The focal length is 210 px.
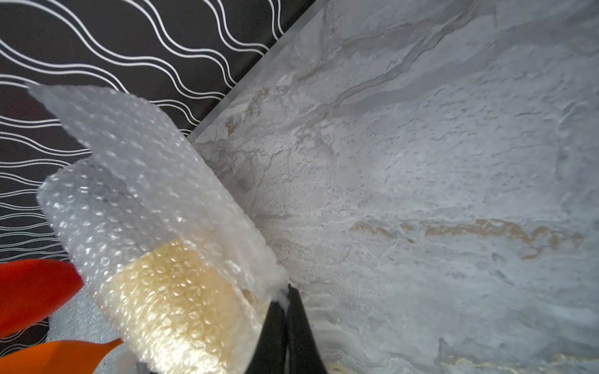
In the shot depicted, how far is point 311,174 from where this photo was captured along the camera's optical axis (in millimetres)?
193

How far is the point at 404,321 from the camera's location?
0.156 meters

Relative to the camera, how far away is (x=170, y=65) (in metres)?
0.220

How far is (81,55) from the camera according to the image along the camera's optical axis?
18.2cm

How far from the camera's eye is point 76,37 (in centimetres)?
17.0

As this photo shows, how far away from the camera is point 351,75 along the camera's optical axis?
0.177m

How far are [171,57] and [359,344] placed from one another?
0.303 metres

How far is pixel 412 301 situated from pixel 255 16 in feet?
0.888

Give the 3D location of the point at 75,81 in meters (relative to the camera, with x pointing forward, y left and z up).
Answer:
(0.199, 0.207, 0.092)

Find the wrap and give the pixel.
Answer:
(145, 194)

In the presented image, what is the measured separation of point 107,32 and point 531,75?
0.308 metres

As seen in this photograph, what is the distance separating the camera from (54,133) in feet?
0.785

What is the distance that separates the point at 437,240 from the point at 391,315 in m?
0.064

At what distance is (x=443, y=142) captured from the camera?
5.72 inches

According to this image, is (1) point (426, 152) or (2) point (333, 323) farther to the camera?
(2) point (333, 323)

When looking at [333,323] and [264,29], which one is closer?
[333,323]

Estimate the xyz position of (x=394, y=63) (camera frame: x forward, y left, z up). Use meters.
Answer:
(0.161, -0.079, 0.087)
